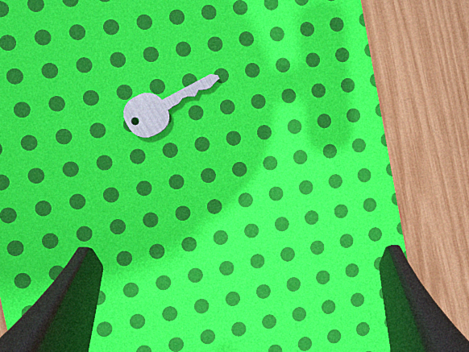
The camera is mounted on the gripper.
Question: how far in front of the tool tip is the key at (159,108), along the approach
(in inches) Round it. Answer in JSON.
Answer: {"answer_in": 4}

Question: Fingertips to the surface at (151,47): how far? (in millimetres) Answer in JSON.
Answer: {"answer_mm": 124}

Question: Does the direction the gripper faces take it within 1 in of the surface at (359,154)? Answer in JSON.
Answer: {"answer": false}

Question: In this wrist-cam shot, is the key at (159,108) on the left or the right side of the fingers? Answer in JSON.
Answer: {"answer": "left"}

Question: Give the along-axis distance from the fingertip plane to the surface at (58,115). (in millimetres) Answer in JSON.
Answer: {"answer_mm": 84}

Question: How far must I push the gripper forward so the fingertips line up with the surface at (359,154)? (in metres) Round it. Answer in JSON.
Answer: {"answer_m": 0.08}

